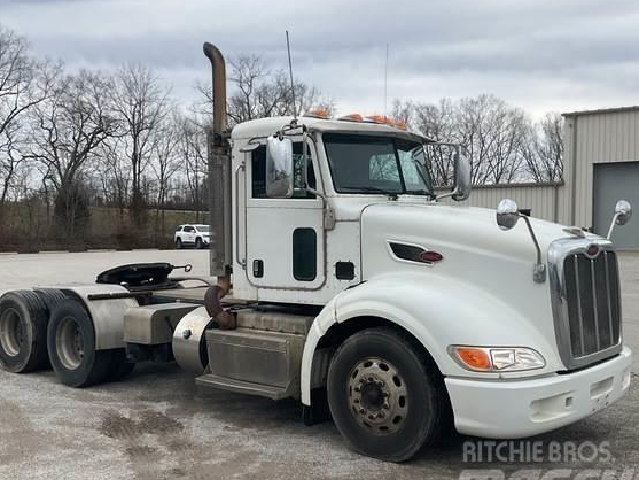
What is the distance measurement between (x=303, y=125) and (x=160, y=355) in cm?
308

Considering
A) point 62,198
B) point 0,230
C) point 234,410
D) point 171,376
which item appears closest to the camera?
point 234,410

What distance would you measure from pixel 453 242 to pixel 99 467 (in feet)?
10.0

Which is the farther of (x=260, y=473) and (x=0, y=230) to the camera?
(x=0, y=230)

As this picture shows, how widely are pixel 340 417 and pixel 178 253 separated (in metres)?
34.7

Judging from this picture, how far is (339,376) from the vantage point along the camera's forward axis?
539cm

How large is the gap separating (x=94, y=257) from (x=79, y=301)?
97.9ft

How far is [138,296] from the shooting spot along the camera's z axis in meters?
8.13

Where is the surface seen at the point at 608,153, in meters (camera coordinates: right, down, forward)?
(11.10, -3.33, 27.51)

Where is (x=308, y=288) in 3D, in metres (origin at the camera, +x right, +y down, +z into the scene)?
(-0.10, 0.41, 5.97)

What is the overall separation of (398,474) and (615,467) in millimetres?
1586

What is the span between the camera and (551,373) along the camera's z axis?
186 inches

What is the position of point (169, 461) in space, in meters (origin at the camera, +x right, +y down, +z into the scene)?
(-1.13, 1.66, 5.34)

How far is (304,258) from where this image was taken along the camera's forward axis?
19.6 ft

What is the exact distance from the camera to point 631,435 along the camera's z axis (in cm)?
590

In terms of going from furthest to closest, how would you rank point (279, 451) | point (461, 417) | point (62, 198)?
point (62, 198) → point (279, 451) → point (461, 417)

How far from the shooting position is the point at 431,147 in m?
6.80

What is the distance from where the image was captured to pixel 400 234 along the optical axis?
213 inches

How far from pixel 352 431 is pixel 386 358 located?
65 cm

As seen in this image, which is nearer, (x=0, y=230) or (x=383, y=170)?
(x=383, y=170)

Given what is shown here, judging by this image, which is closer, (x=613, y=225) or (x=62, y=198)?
(x=613, y=225)

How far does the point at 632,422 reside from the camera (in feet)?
20.7

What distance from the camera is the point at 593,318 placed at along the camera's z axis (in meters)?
5.12
